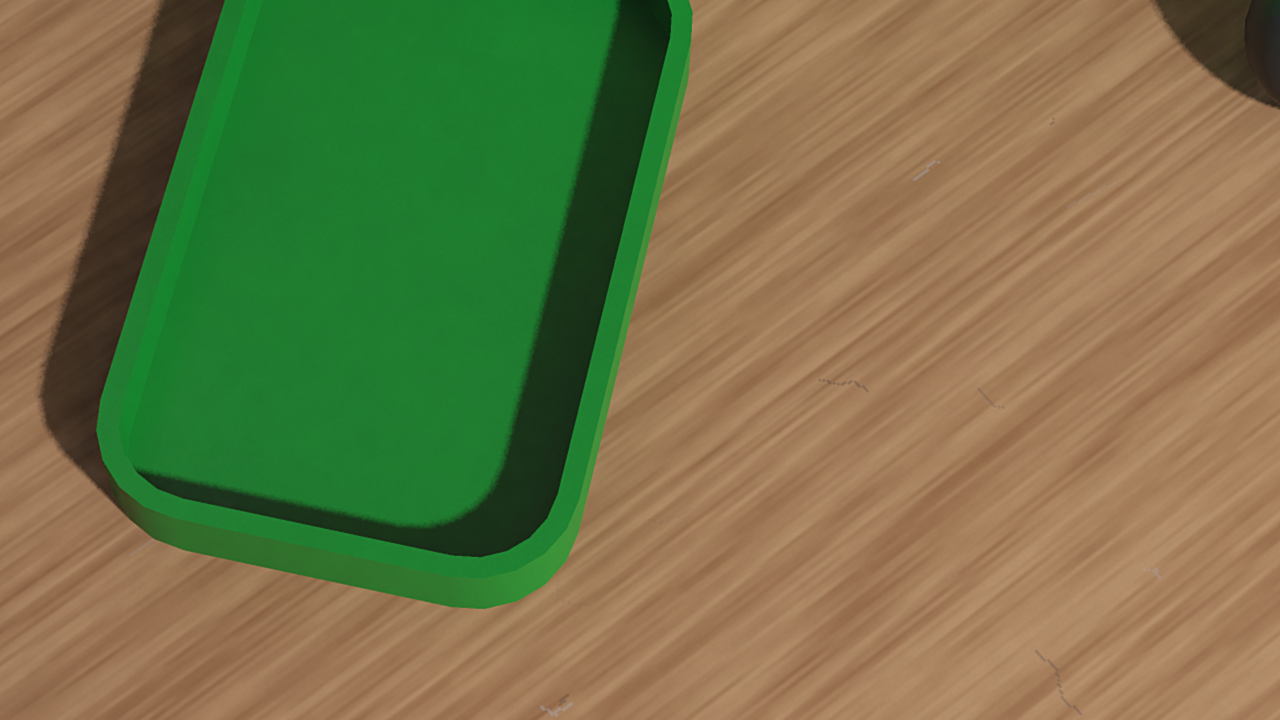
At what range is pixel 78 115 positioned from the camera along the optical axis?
2.661 feet

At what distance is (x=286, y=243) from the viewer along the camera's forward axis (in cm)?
79.5

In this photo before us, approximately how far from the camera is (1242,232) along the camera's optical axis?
0.804 m

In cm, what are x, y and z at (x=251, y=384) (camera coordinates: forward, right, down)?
(77.9, -8.9, 0.6)

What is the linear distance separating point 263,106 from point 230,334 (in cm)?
6.0

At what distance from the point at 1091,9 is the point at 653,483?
165mm

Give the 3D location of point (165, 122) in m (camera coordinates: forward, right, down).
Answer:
(0.811, -0.113, -0.057)

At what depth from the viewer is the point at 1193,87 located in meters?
0.821

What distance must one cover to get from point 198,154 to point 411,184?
51 millimetres

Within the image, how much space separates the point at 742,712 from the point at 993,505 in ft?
0.250

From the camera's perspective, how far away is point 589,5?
823mm

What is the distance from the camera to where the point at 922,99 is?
2.683 ft

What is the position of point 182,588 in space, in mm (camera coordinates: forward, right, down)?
(762, -102, 51)

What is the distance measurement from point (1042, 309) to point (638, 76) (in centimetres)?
11.2

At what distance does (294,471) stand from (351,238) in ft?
0.197

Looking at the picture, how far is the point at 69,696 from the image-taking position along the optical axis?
75.0 cm

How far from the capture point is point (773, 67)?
82.0 centimetres

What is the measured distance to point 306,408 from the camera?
2.550ft
